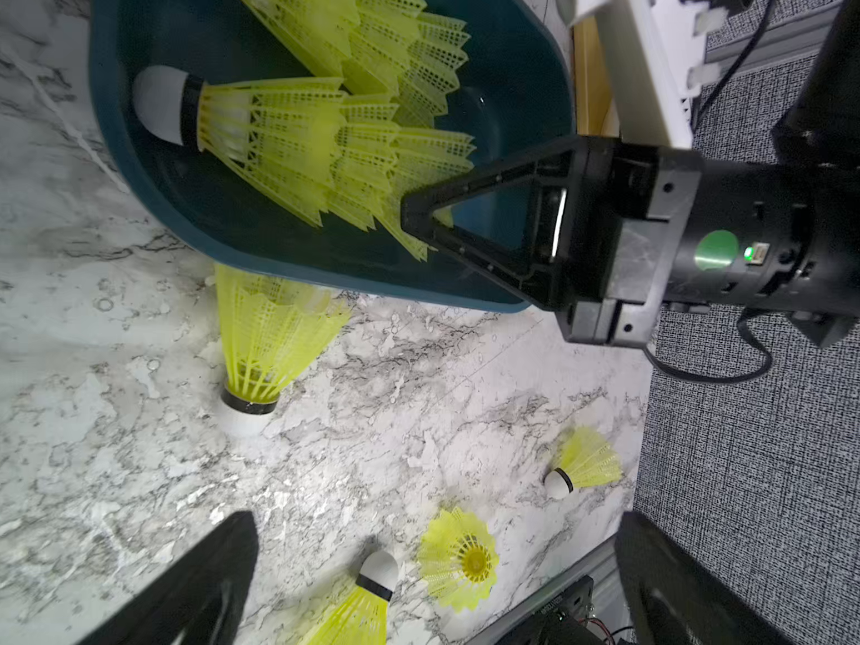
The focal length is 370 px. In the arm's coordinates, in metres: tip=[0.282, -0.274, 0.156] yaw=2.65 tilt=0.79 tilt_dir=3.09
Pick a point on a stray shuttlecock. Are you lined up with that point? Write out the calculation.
Stray shuttlecock: pixel (280, 317)
Going straight down, the gripper lands at: (268, 400)
Error right in the image ≈ -0.001 m
Error up in the image ≈ 0.040 m
Image right, in the arm's axes = (cos(yaw), sin(yaw)) = (cos(2.65), sin(2.65)) = (-0.882, 0.472)
Image up, in the arm's axes = (-sin(yaw), cos(yaw)) = (-0.472, -0.882)
Move = error right * image right + error up * image up = -0.001 * (-0.882, 0.472) + 0.040 * (-0.472, -0.882) = (-0.018, -0.036) m
Goal = tip + move = (0.282, -0.274) + (-0.018, -0.036) = (0.264, -0.310) m
Length of the move = sqrt((-0.018)^2 + (-0.036)^2) = 0.040 m
Lined up (within 0.02 m)? 0.040 >= 0.02, so no
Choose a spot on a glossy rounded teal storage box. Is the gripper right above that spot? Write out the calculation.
Glossy rounded teal storage box: pixel (161, 21)
Going straight down, the gripper lands at: (268, 400)
Error right in the image ≈ -0.024 m
Error up in the image ≈ 0.156 m
Image right, in the arm's axes = (cos(yaw), sin(yaw)) = (cos(2.65), sin(2.65)) = (-0.882, 0.472)
Image up, in the arm's axes = (-sin(yaw), cos(yaw)) = (-0.472, -0.882)
Move = error right * image right + error up * image up = -0.024 * (-0.882, 0.472) + 0.156 * (-0.472, -0.882) = (-0.052, -0.149) m
Goal = tip + move = (0.282, -0.274) + (-0.052, -0.149) = (0.230, -0.423) m
Length of the move = sqrt((-0.052)^2 + (-0.149)^2) = 0.158 m
Lined up (within 0.02 m)? 0.158 >= 0.02, so no
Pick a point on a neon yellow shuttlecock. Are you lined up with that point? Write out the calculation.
Neon yellow shuttlecock: pixel (458, 549)
Going straight down, the gripper lands at: (268, 400)
Error right in the image ≈ 0.146 m
Error up in the image ≈ -0.163 m
Image right, in the arm's axes = (cos(yaw), sin(yaw)) = (cos(2.65), sin(2.65)) = (-0.882, 0.472)
Image up, in the arm's axes = (-sin(yaw), cos(yaw)) = (-0.472, -0.882)
Move = error right * image right + error up * image up = 0.146 * (-0.882, 0.472) + (-0.163) * (-0.472, -0.882) = (-0.052, 0.213) m
Goal = tip + move = (0.282, -0.274) + (-0.052, 0.213) = (0.230, -0.061) m
Length of the move = sqrt((-0.052)^2 + 0.213^2) = 0.219 m
Lined up (within 0.02 m)? 0.219 >= 0.02, so no
